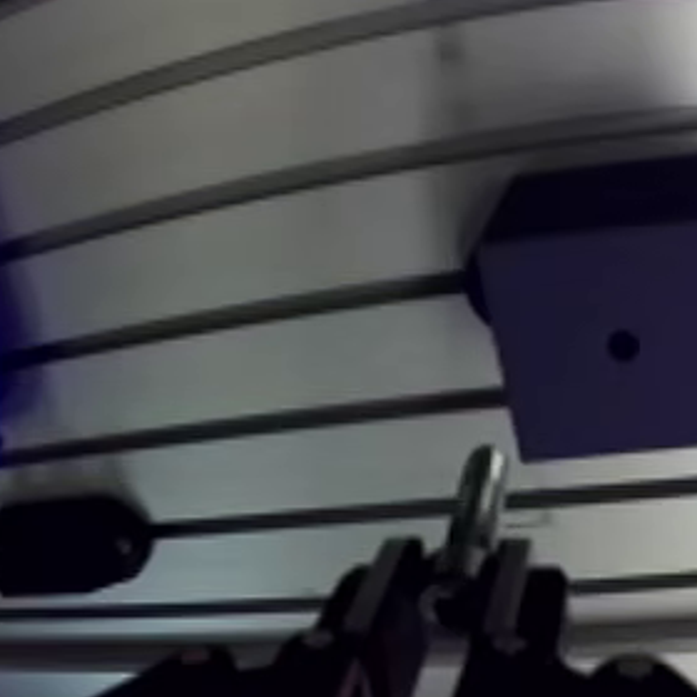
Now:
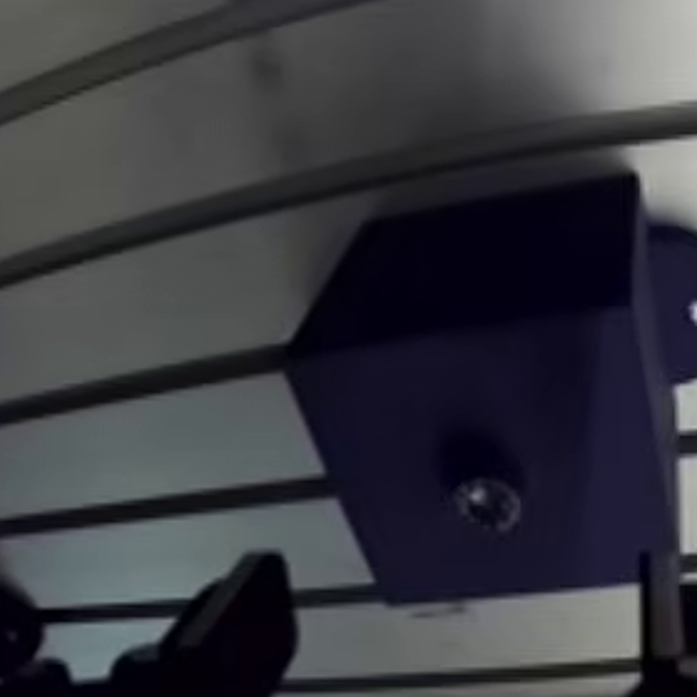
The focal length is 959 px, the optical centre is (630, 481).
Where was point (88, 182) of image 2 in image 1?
[282, 131]
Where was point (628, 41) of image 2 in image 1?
out of view
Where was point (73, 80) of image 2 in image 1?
[278, 48]
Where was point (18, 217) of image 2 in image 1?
[213, 156]
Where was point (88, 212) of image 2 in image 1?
[278, 156]
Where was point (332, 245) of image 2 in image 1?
[483, 195]
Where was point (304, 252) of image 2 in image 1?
[455, 202]
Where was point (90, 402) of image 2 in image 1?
[247, 322]
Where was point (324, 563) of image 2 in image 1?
[434, 476]
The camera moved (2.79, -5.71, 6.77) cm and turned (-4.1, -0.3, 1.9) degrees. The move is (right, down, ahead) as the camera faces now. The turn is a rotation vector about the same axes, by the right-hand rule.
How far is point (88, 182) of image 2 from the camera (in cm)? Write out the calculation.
Same point in image 1: (282, 131)
Lens distortion: too large to triangulate
Estimated depth ≈ 23.0 cm
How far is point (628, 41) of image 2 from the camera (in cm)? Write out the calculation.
Same point in image 1: out of view, so can't triangulate
Estimated depth ≈ 21.0 cm
